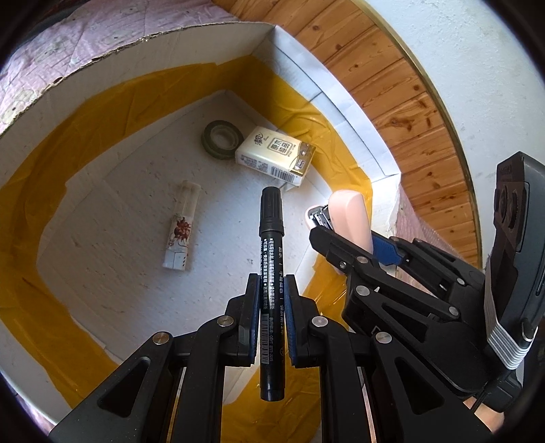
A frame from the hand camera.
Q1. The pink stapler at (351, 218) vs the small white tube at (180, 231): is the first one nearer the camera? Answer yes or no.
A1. yes

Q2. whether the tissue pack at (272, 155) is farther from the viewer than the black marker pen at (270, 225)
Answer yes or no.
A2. yes

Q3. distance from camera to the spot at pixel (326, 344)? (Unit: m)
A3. 0.066 meters

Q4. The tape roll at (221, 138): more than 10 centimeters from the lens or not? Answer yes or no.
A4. yes

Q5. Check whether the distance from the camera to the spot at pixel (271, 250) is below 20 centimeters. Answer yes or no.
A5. yes

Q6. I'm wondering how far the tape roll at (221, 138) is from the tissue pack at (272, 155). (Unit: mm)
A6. 62 millimeters

